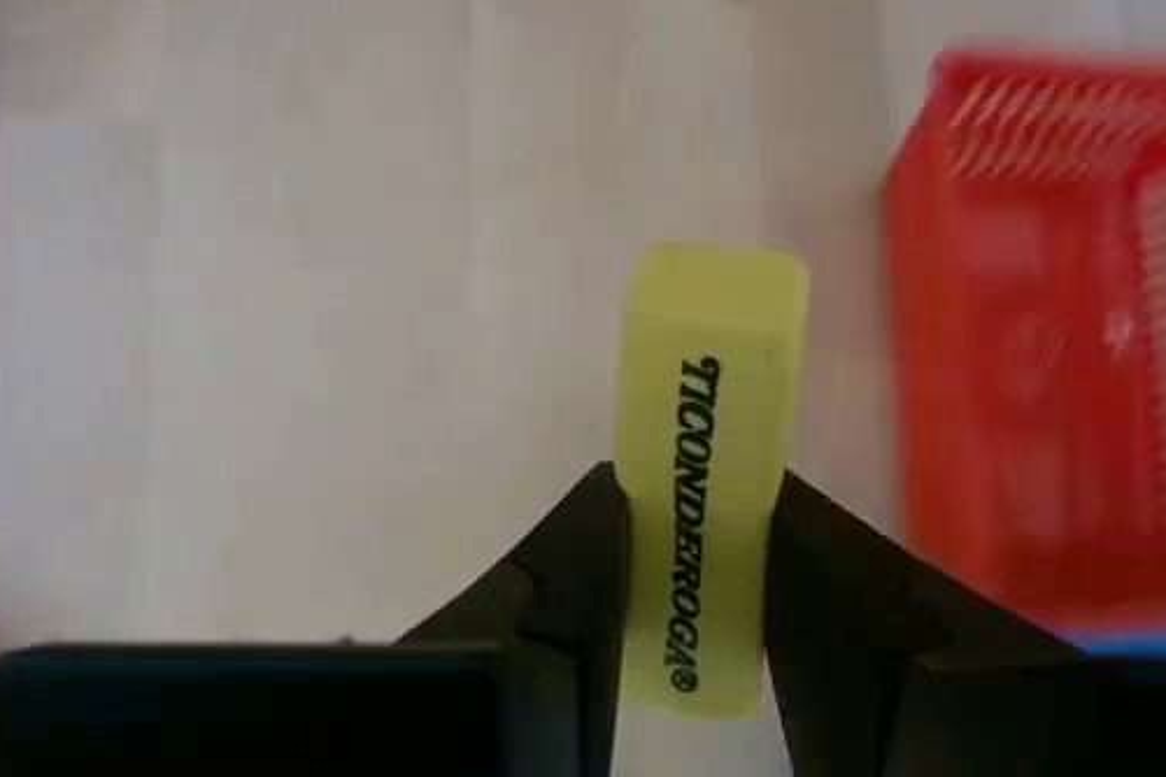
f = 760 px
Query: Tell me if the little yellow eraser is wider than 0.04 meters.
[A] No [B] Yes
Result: [A]
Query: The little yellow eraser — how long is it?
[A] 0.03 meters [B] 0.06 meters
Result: [B]
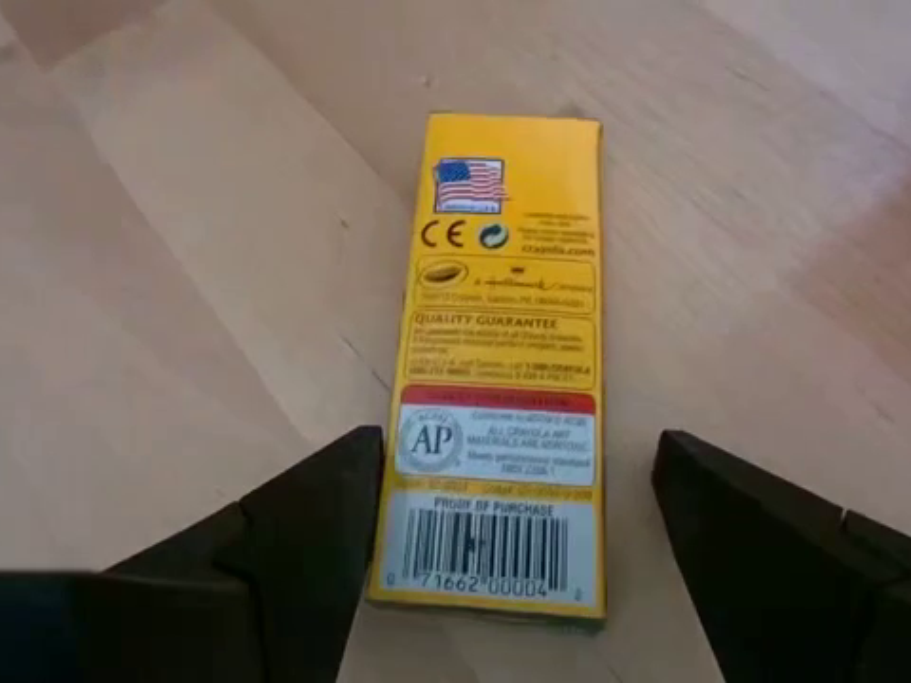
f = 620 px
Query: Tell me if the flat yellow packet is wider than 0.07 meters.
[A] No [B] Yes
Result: [A]
